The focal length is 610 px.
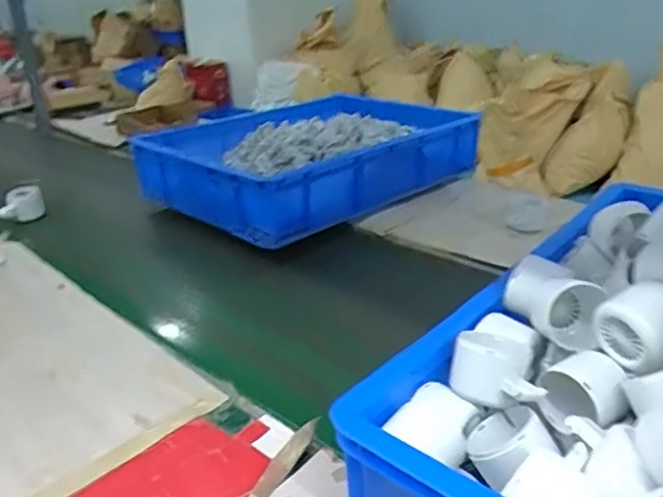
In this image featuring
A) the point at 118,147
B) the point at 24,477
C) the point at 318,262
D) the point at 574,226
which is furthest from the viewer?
the point at 118,147

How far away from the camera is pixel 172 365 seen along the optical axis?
70.8cm

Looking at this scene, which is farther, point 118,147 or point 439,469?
point 118,147

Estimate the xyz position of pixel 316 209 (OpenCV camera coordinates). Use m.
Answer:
(-0.024, -0.065, 1.012)

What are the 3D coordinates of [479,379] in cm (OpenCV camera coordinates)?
(11.4, 10.2, 46.8)

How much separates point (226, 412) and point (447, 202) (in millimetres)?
636

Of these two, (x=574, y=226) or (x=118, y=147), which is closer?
(x=574, y=226)

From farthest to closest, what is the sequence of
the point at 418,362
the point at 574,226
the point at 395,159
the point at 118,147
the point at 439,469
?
1. the point at 118,147
2. the point at 395,159
3. the point at 574,226
4. the point at 418,362
5. the point at 439,469

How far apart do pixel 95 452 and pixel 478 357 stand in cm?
38.2

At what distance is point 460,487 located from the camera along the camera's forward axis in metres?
0.382

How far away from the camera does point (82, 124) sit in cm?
185.2

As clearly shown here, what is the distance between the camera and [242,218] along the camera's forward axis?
3.460 ft

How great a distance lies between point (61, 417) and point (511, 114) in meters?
2.523

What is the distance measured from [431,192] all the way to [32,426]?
2.554 ft

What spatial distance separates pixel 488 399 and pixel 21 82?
2.190 metres

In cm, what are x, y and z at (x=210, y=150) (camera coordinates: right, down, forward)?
(-24.7, -20.1, 123.6)

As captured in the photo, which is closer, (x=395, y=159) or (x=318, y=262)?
(x=318, y=262)

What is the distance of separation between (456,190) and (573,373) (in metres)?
0.748

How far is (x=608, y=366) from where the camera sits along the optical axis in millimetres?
463

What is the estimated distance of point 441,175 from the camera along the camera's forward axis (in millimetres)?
1194

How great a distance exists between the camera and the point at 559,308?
0.533 metres

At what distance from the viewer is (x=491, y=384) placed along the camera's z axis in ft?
1.516

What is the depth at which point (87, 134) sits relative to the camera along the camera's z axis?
183.4 centimetres
